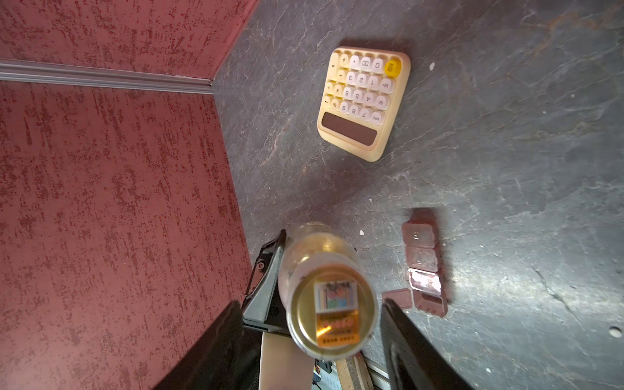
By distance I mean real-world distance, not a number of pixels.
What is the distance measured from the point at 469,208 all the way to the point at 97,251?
2.685 feet

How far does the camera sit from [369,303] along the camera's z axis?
9.1 centimetres

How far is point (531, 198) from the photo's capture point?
21.1 cm

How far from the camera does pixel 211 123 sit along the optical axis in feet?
2.617

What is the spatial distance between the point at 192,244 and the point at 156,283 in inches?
5.36

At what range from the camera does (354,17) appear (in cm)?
31.2

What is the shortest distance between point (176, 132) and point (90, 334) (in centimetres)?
55.8

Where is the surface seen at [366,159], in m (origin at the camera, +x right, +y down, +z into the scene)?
(0.085, -0.041, 0.324)

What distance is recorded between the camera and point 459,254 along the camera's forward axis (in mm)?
267

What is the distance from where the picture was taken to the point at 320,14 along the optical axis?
356 millimetres

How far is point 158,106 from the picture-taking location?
69.7 cm

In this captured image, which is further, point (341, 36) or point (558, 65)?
point (341, 36)

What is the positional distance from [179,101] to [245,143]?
310 mm

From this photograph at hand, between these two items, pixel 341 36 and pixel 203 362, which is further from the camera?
pixel 341 36

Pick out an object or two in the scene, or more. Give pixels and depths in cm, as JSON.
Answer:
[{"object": "tiny white pill", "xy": [362, 232], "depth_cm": 37.4}]

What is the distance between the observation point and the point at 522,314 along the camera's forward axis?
0.232m

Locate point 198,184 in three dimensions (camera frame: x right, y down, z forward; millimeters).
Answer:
(-376, -17, 747)

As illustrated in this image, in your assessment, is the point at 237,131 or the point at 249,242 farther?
the point at 249,242
